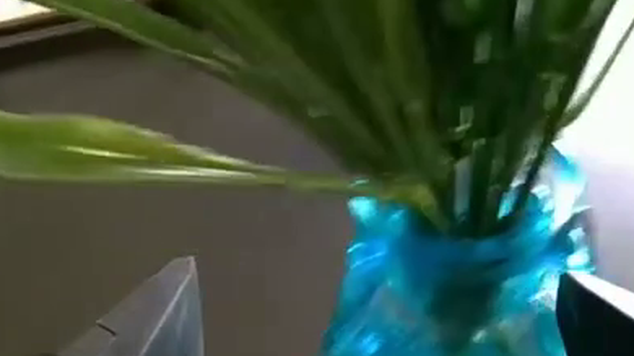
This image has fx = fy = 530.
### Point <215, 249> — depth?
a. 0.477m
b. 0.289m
b. 0.289m

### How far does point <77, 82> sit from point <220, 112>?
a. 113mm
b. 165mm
b. 165mm

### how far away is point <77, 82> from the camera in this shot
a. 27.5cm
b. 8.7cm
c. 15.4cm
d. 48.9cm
d. 48.9cm

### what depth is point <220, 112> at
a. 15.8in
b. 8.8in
a. 15.8in

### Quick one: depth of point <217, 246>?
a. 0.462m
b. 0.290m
b. 0.290m

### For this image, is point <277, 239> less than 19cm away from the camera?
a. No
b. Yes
a. No

